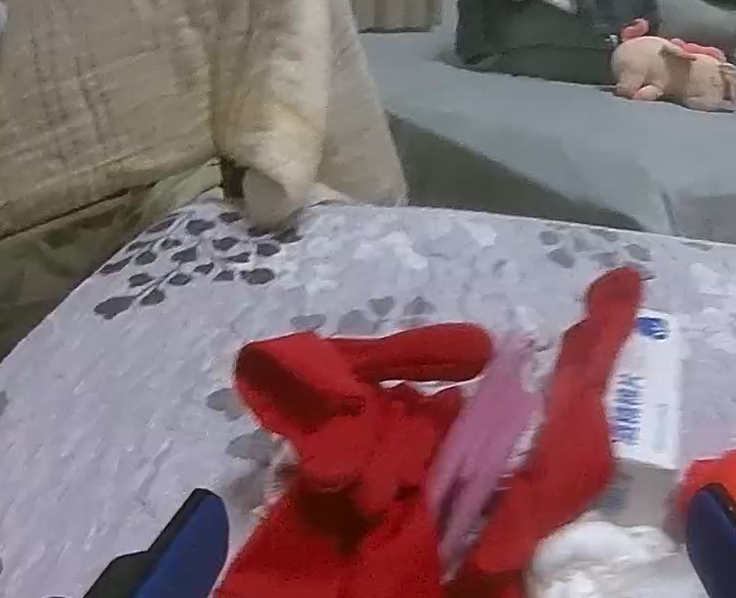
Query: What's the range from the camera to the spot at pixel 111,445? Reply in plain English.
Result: The estimated depth of the spot at pixel 111,445 from the camera is 10.2 inches.
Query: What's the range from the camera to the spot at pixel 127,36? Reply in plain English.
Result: The estimated depth of the spot at pixel 127,36 from the camera is 16.3 inches.
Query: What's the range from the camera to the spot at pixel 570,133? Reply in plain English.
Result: The estimated depth of the spot at pixel 570,133 from the camera is 31.4 inches.
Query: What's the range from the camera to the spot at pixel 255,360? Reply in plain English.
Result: The estimated depth of the spot at pixel 255,360 from the camera is 7.3 inches.
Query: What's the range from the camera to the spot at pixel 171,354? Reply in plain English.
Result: The estimated depth of the spot at pixel 171,354 from the camera is 12.6 inches.
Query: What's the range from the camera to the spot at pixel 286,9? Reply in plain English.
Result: The estimated depth of the spot at pixel 286,9 from the camera is 16.9 inches.
